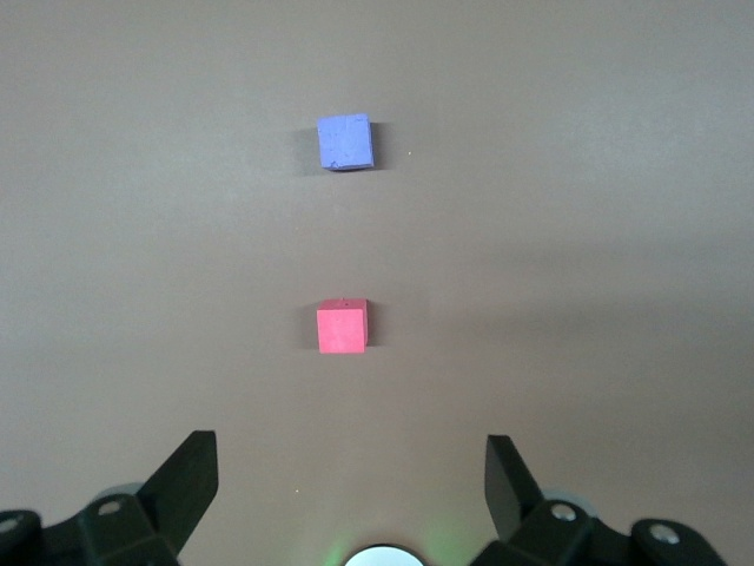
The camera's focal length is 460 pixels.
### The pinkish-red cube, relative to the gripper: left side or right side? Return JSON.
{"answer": "left"}

